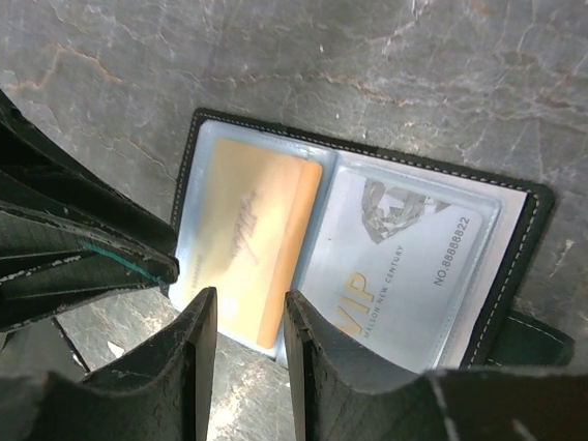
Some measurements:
the pale credit card at 398,247 left/right of gripper: right
depth at the card holder at 441,188: 0.138 metres
viewer distance to the pale credit card at 398,247: 0.148 metres
sideways alignment to the card holder at 441,188: 0.066 metres right
